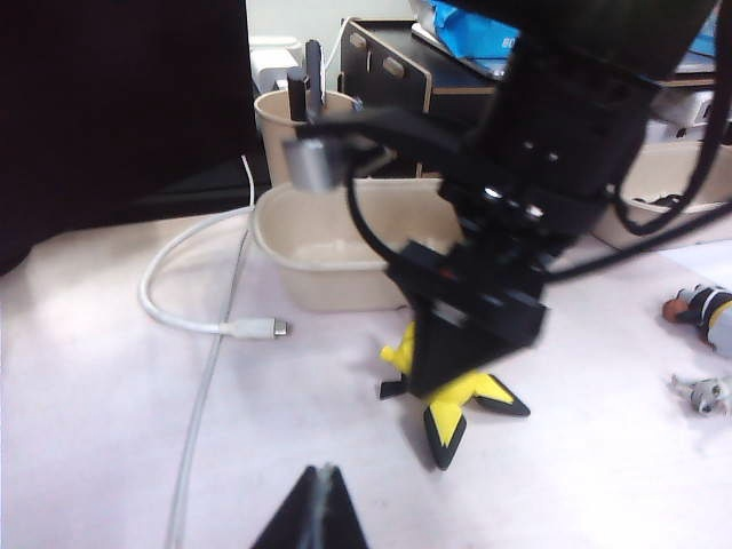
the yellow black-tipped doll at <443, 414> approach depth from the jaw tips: 12 centimetres
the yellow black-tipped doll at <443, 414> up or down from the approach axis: Down
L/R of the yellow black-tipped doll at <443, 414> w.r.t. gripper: Right
